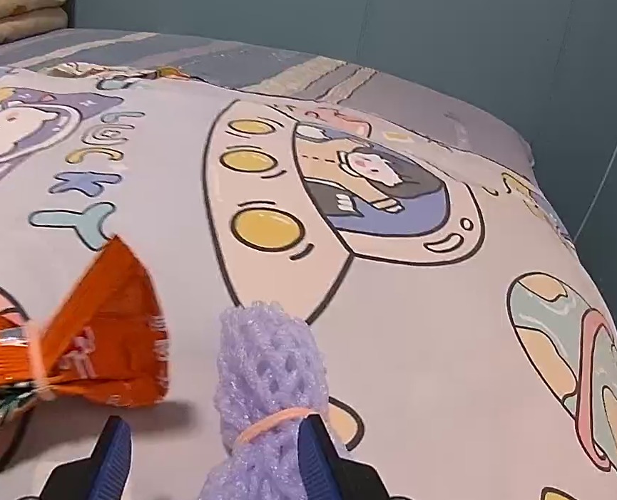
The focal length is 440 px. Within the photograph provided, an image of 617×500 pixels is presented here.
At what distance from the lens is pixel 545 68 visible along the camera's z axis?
1.097 meters

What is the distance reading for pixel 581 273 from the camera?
0.361m

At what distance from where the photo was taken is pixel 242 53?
1.160m

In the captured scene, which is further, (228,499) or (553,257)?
(553,257)

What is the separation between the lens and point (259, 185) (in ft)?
1.049

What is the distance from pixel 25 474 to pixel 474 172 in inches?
20.16

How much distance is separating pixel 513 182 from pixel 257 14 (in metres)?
1.108

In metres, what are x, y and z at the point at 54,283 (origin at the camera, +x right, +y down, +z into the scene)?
(-0.140, 0.015, 0.214)

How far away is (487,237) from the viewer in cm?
31.7

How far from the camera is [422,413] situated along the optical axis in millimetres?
174

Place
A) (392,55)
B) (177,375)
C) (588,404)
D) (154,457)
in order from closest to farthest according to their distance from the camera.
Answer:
(154,457) → (177,375) → (588,404) → (392,55)

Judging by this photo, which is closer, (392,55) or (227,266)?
(227,266)

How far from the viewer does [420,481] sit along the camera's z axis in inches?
5.79

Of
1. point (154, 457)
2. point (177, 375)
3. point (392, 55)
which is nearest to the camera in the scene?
point (154, 457)

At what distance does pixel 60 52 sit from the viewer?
1006mm

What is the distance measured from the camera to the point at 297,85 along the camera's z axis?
2.928 ft

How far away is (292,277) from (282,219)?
0.058 meters

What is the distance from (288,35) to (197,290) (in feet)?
4.388

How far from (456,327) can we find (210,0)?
4.937ft

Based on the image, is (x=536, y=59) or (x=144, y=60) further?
(x=536, y=59)

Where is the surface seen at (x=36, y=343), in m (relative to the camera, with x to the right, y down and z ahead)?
(-0.096, 0.032, 0.132)

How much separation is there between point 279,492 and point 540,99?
1376 millimetres

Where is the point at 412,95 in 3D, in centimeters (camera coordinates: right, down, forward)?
(27.5, -39.4, 104.7)
